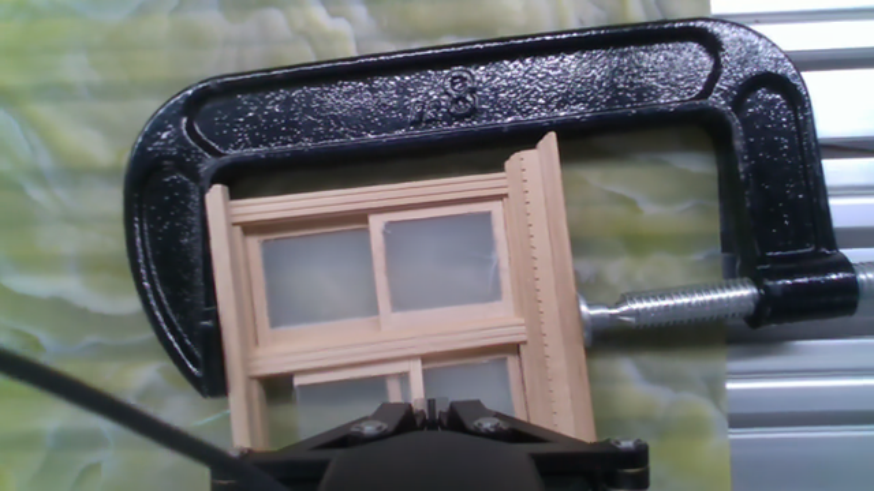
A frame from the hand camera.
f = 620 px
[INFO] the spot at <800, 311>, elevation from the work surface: 1.1 inches
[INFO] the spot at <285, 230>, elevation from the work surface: 0.7 inches
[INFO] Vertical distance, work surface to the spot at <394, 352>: 0.8 inches
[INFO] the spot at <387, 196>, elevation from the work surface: 0.8 inches
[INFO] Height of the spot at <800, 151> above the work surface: 0.7 inches
